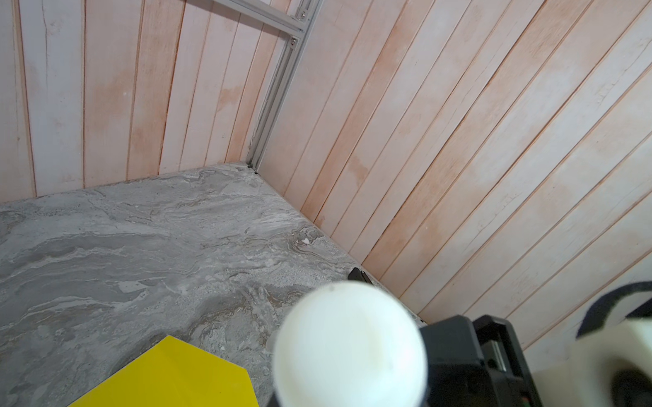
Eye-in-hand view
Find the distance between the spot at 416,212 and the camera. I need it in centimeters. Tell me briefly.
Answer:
That's 70 centimeters.
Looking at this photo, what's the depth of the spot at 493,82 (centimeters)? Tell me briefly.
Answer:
It's roughly 56 centimeters from the lens.
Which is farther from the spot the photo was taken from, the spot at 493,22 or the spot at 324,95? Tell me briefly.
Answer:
Probably the spot at 324,95.
